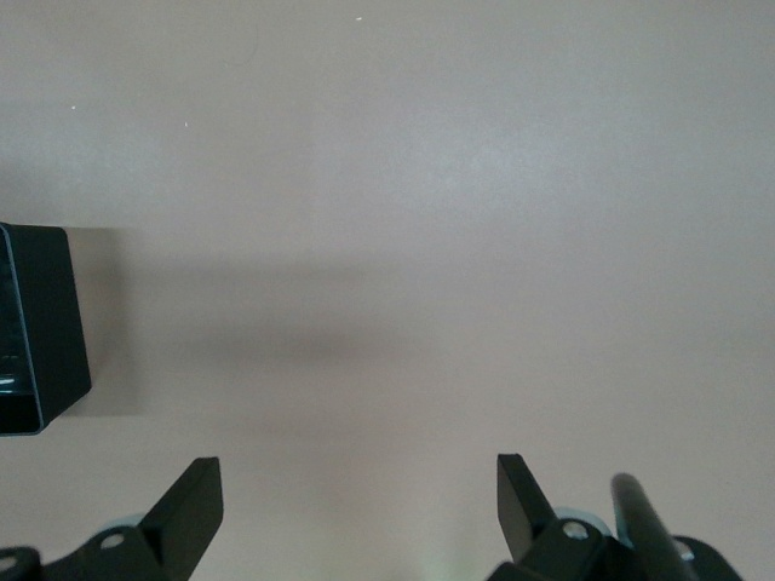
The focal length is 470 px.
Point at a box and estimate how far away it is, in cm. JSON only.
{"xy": [38, 327], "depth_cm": 52.4}
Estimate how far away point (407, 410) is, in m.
0.630
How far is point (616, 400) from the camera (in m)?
0.619
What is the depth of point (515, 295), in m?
0.597
